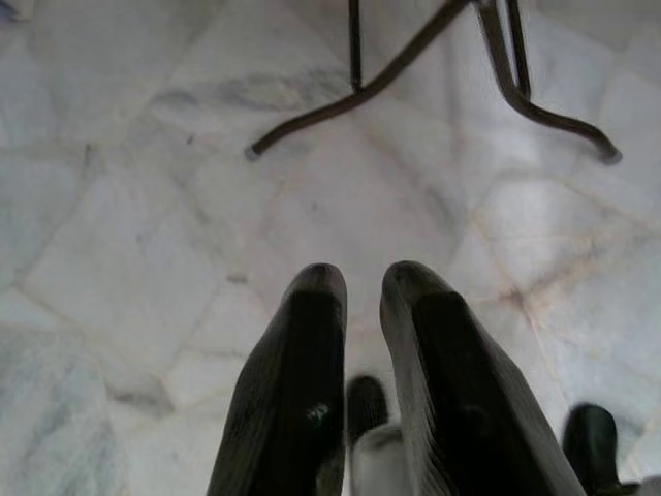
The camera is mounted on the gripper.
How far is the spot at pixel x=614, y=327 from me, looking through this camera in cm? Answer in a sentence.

I'd say 67.3 cm.

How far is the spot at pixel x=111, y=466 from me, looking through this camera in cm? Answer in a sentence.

I'd say 66.3 cm.

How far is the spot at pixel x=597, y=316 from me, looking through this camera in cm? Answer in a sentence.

I'd say 67.8 cm.

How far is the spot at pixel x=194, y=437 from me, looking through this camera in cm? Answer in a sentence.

I'd say 66.7 cm.

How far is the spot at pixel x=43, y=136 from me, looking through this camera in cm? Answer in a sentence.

I'd say 84.1 cm.

